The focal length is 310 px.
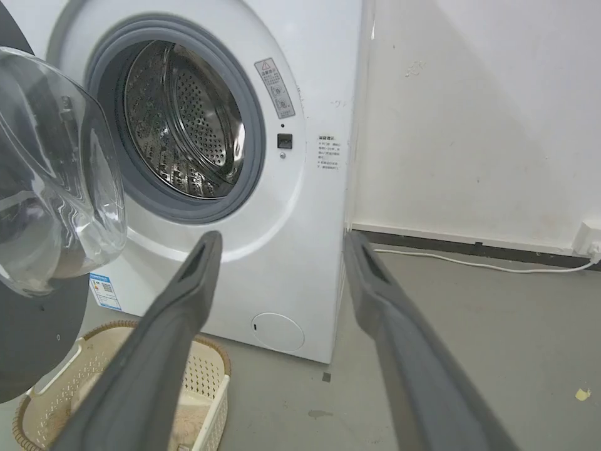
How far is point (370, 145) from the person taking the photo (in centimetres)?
93.5

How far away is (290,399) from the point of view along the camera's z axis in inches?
23.97

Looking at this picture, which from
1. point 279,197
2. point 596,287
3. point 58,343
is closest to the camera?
point 58,343

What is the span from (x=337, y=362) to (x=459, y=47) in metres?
0.808

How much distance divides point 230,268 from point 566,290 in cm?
93.8

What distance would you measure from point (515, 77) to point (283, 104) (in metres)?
0.687

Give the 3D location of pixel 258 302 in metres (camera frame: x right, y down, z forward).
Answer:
(-0.084, 0.150, 0.602)

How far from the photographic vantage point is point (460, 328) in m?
0.779

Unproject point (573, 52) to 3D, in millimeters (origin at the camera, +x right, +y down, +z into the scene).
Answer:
(638, -404, 736)

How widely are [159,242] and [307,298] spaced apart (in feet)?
1.047

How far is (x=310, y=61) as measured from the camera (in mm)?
379

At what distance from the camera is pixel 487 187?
929mm

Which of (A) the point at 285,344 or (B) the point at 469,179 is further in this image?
(B) the point at 469,179

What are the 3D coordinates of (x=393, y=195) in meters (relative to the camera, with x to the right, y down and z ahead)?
(0.290, -0.097, 1.000)

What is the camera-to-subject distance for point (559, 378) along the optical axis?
662 mm

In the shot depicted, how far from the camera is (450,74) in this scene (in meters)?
0.810

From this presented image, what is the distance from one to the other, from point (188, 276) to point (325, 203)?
1.268ft

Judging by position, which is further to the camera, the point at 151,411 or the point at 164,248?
the point at 164,248

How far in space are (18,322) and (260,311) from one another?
0.400m

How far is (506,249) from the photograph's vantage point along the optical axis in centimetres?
100.0

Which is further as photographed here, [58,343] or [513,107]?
[513,107]

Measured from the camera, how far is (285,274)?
0.551 meters

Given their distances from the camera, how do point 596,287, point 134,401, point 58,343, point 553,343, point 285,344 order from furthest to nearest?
point 596,287 > point 553,343 > point 285,344 > point 58,343 > point 134,401
